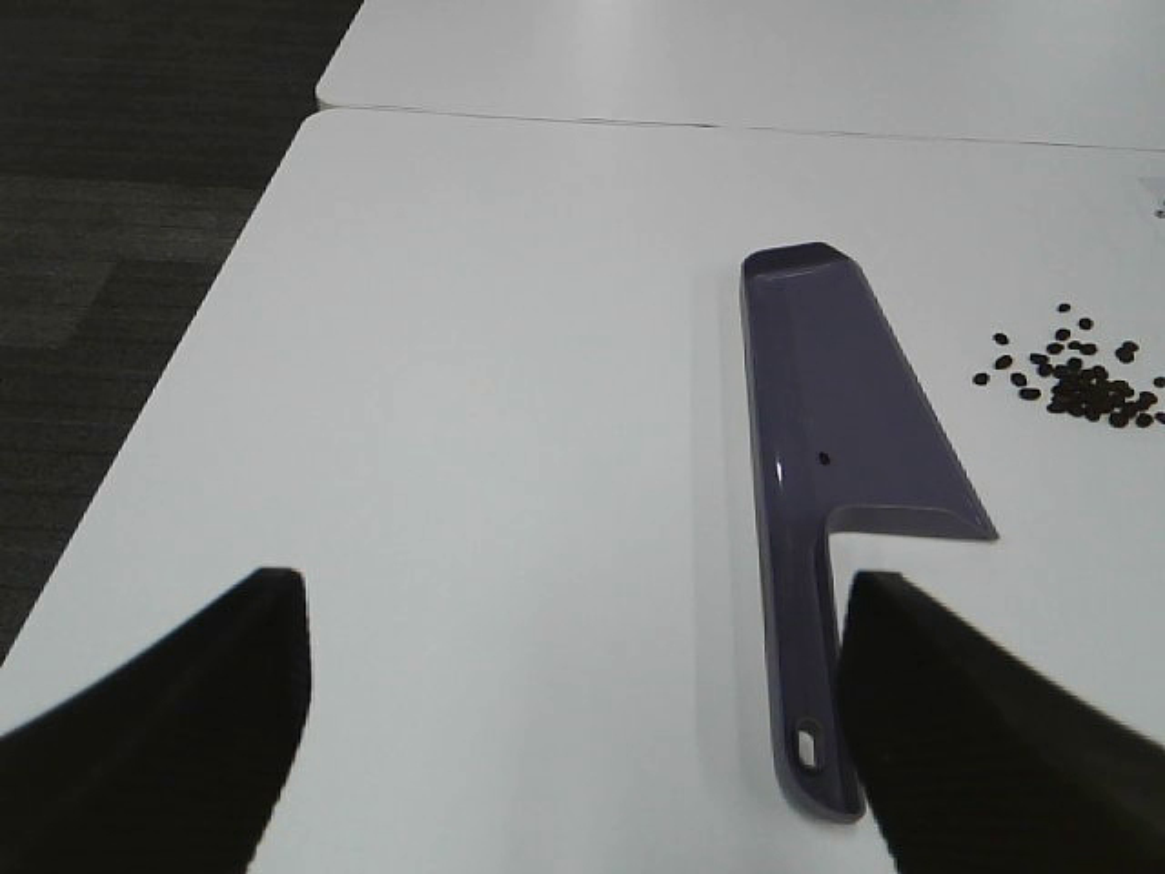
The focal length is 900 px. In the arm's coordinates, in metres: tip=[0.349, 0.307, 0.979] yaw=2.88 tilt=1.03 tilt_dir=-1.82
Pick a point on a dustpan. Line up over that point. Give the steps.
Dustpan: pixel (847, 419)
Spot straight below the gripper: below the image
Gap right in the image ≈ 0.146 m
Gap up in the image ≈ 0.241 m
Image right, in the arm's axes = (cos(yaw), sin(yaw)) = (cos(2.88), sin(2.88)) = (-0.966, 0.259)
Image up, in the arm's axes = (-sin(yaw), cos(yaw)) = (-0.259, -0.966)
Move = gap right · image right + gap up · image up = 0.146 · (-0.966, 0.259) + 0.241 · (-0.259, -0.966) = (-0.203, -0.195) m
Target = tip + move = (0.349, 0.307) + (-0.203, -0.195) = (0.146, 0.112) m
Length of the move = √((-0.203)² + (-0.195)²) = 0.281 m
Lined up to begin with (within 0.02 m)? 0.281 ≥ 0.02, so no
